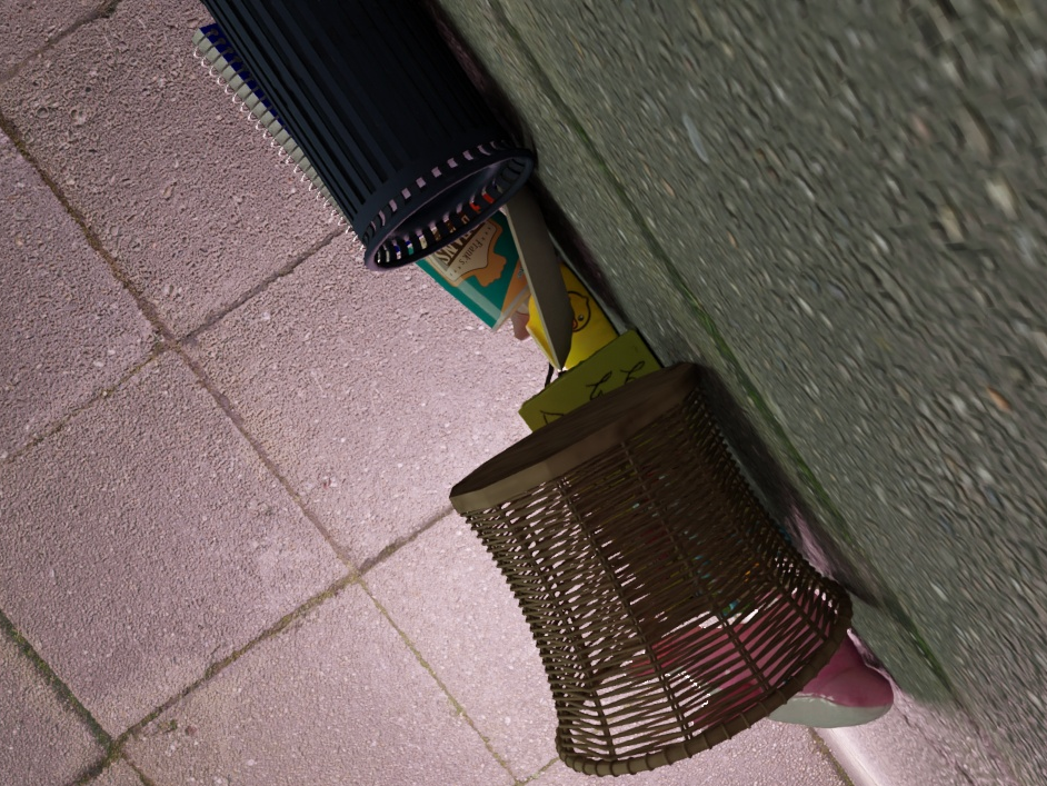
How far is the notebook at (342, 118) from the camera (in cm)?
80.8
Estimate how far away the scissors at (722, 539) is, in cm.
80.7
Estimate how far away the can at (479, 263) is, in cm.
101.5
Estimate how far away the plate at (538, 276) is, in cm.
86.0
